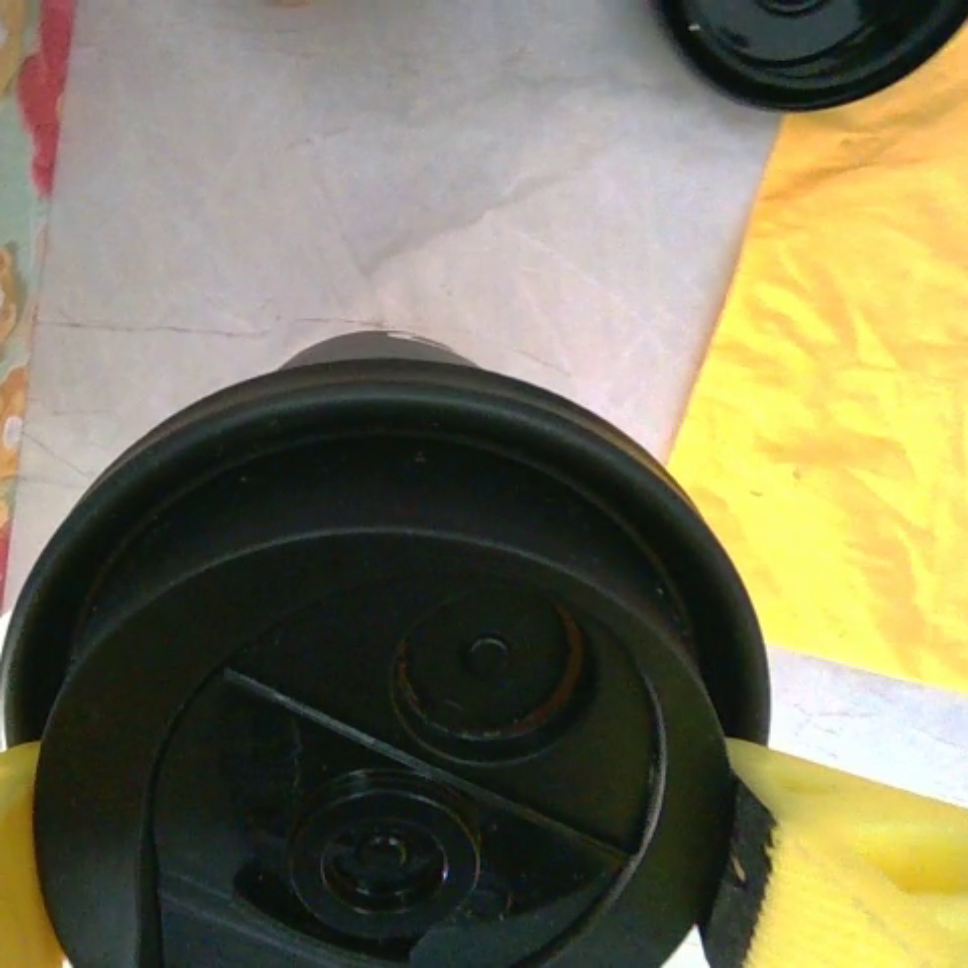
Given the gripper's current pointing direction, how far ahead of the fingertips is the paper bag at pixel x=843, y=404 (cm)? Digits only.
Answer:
16.4
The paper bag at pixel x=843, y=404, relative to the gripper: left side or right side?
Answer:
right
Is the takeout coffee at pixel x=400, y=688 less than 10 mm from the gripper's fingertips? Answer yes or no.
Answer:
No
